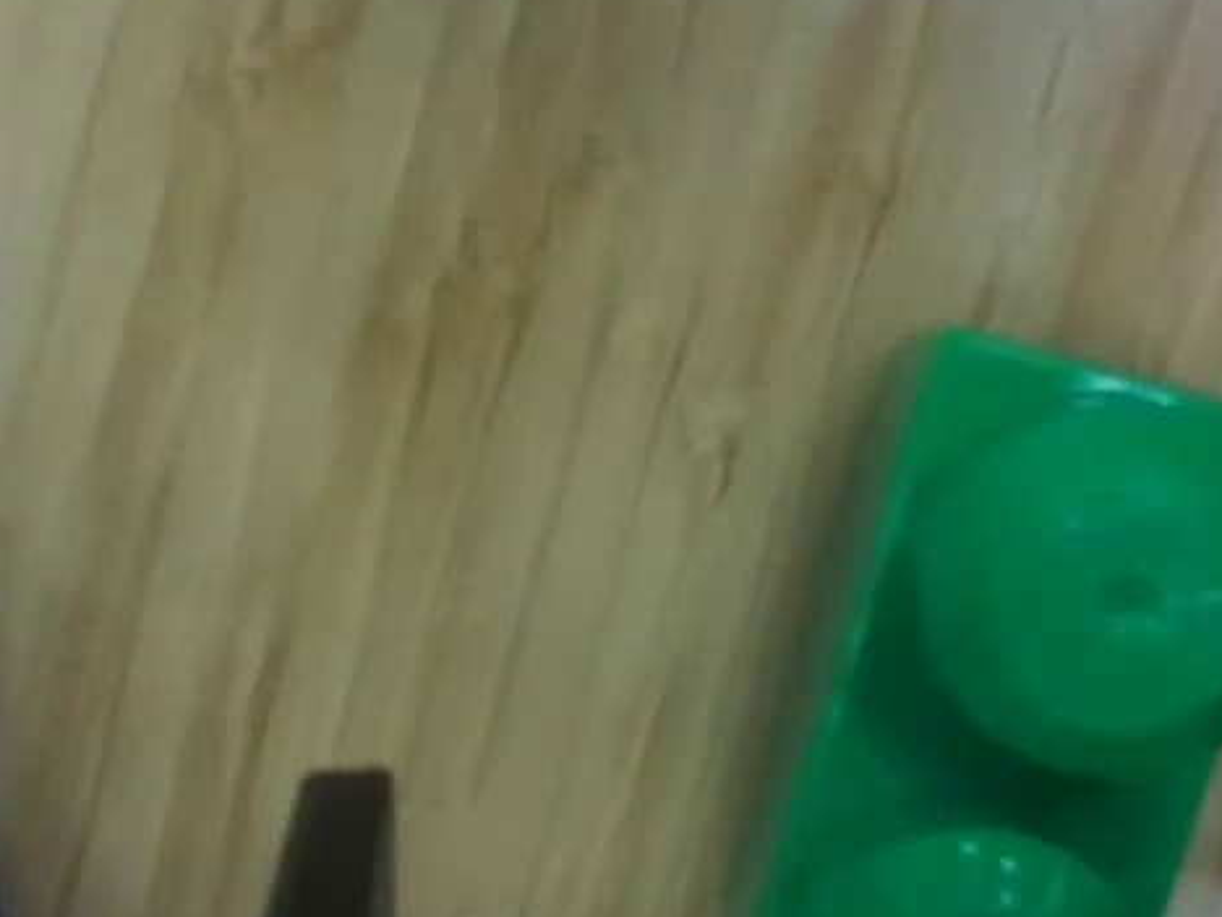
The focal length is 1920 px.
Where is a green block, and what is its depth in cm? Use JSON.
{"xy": [1074, 589], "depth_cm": 13.3}
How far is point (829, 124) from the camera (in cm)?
18.4
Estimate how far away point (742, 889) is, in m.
0.191
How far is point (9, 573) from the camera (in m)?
0.197
